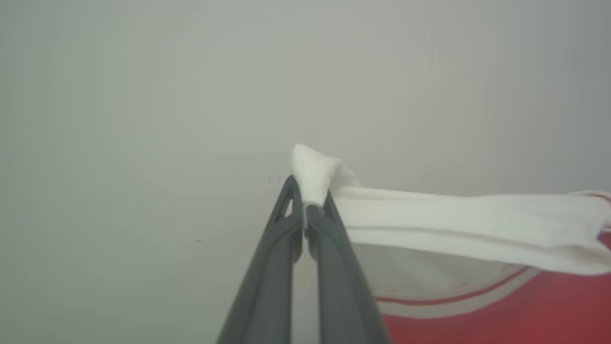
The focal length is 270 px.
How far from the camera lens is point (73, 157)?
33.5cm

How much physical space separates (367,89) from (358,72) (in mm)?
28

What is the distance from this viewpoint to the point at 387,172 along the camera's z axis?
0.383m

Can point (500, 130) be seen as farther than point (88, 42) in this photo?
Yes

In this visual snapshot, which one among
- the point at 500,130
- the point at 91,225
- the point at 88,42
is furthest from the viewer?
the point at 500,130

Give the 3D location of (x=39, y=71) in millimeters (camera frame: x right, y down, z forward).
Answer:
(-317, -119, 301)

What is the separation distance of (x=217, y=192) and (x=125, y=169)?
12.0 cm

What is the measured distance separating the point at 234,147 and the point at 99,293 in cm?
33.2

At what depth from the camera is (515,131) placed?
1.439ft

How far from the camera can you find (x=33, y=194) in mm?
346

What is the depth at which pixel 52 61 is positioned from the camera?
1.002 ft

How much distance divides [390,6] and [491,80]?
20.8 cm

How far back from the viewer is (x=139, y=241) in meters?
0.396

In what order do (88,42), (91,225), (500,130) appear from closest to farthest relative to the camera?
(88,42) → (91,225) → (500,130)

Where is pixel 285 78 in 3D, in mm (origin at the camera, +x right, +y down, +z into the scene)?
(-28, -129, 359)

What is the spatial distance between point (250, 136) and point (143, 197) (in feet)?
0.558

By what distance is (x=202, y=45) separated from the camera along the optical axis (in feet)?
1.084

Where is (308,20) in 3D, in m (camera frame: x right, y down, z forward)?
(0.003, -0.199, 0.339)

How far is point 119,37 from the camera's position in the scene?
304mm

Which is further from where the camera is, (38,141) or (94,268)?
(94,268)

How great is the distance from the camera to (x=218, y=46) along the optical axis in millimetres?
334

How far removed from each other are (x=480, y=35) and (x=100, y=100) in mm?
531
